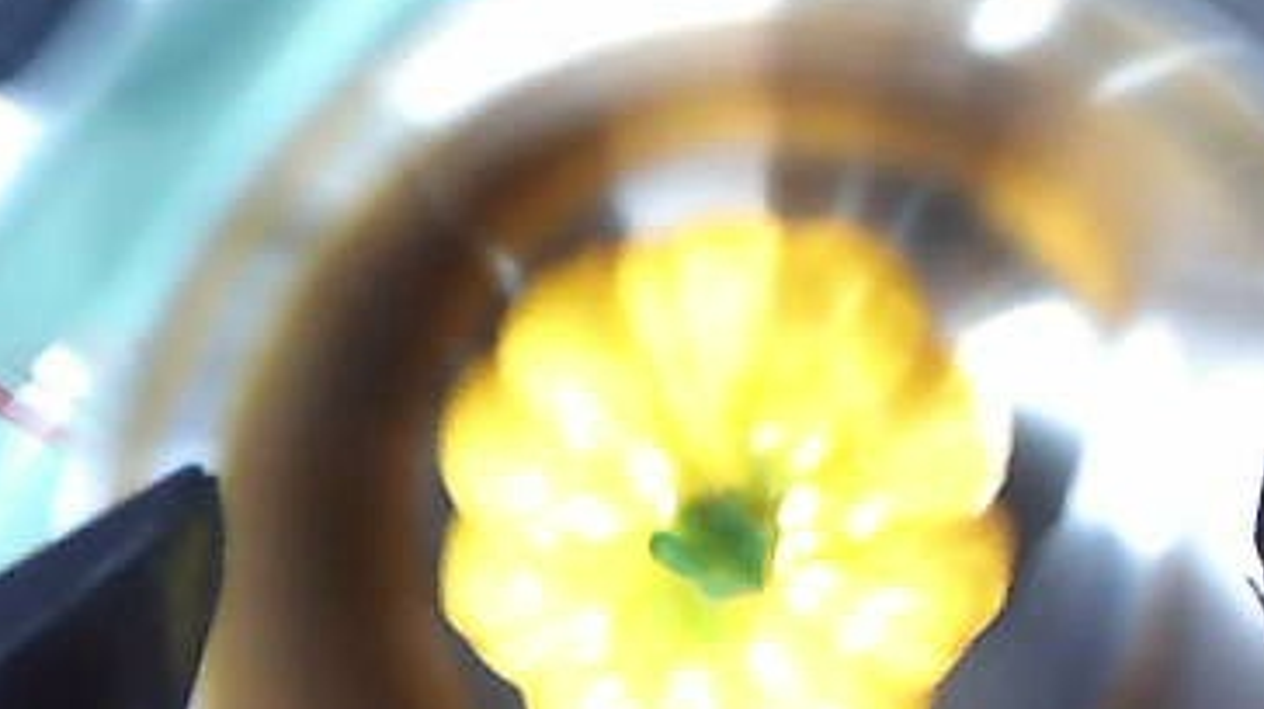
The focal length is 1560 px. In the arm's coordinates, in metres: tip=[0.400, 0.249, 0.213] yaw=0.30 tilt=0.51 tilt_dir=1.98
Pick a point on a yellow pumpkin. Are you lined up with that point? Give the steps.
Yellow pumpkin: at (724, 554)
Going straight down, the gripper lands at: (775, 449)
Error right in the image ~ -0.006 m
Error up in the image ~ -0.013 m
Image right, in the arm's axes = (cos(yaw), sin(yaw)) = (cos(0.30), sin(0.30)) = (0.955, 0.296)
Image up, in the arm's axes = (-sin(yaw), cos(yaw)) = (-0.296, 0.955)
Move = error right * image right + error up * image up = -0.006 * (0.955, 0.296) + (-0.013) * (-0.296, 0.955) = (-0.002, -0.014) m
Target = tip + move = (0.400, 0.249) + (-0.002, -0.014) = (0.398, 0.235) m
Distance to move = sqrt((-0.002)**2 + (-0.014)**2) = 0.014 m
Lined up (within 0.02 m)? 0.014 < 0.02, so yes
